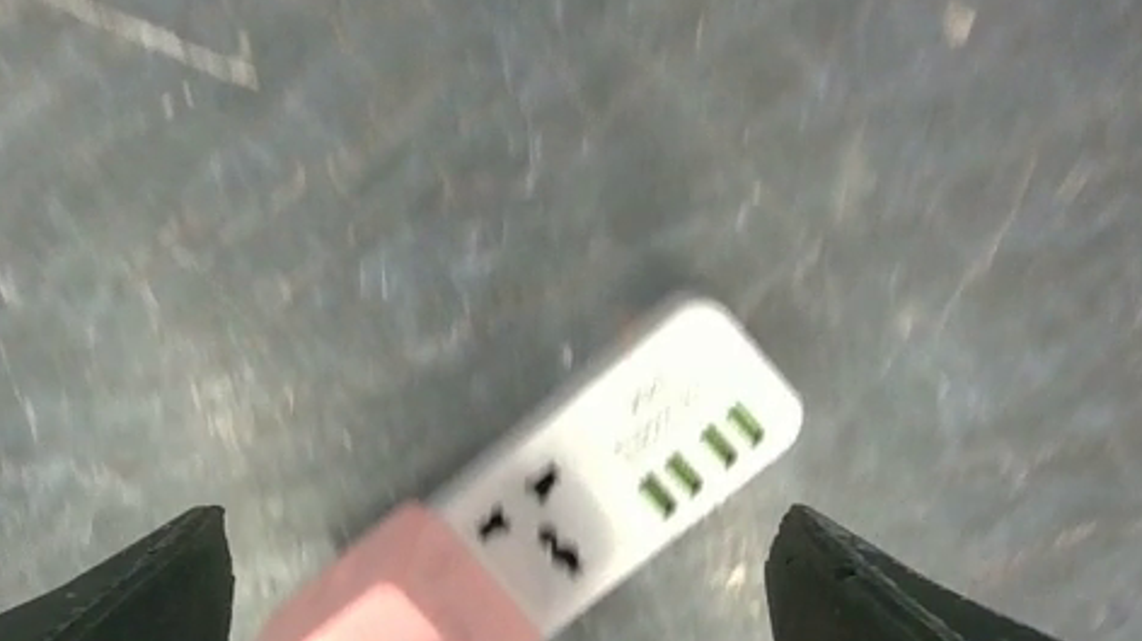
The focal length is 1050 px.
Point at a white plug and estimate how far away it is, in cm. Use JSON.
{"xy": [661, 431], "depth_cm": 28.9}
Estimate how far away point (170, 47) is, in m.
0.305
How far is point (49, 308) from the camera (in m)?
0.323
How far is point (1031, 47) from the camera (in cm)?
29.3
